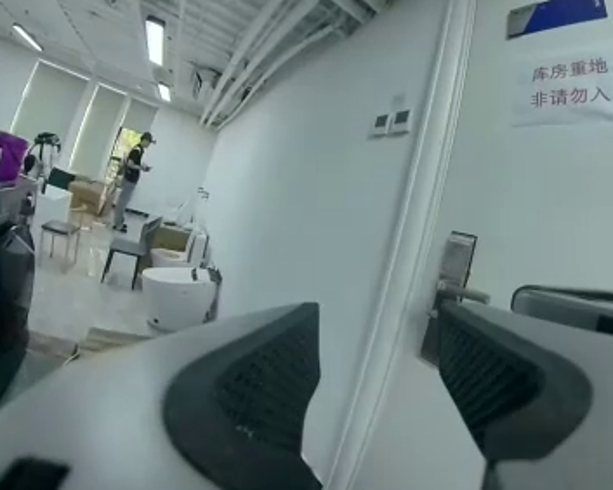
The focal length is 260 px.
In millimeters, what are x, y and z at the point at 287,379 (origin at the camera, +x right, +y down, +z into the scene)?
(-7, 43, 86)

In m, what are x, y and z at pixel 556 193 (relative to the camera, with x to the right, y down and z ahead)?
(0.490, -0.076, 0.365)

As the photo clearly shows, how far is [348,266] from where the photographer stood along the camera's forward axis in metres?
0.937

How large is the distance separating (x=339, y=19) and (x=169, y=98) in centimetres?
408.1

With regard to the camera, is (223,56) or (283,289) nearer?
(283,289)

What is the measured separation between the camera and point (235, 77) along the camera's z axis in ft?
8.851

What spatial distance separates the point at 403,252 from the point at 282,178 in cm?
114.0

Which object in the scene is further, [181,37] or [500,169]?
[181,37]

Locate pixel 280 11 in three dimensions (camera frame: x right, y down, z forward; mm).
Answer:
(-275, -1530, 1361)

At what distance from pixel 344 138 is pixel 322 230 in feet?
1.388

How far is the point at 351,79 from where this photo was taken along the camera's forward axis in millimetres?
1138

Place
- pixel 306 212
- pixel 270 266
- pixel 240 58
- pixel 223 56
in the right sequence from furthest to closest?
pixel 223 56
pixel 240 58
pixel 270 266
pixel 306 212

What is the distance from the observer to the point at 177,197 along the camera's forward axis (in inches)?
181.74

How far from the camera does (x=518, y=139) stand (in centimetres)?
43.5

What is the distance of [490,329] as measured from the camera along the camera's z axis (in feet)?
0.207

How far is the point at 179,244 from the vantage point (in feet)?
10.332

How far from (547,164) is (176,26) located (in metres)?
3.485

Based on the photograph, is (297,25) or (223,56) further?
(223,56)

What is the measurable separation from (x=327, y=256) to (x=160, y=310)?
70.86 inches

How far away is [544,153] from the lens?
383 mm

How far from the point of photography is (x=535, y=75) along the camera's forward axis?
380 millimetres

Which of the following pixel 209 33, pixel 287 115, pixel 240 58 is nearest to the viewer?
pixel 287 115

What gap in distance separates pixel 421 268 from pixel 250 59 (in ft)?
7.948
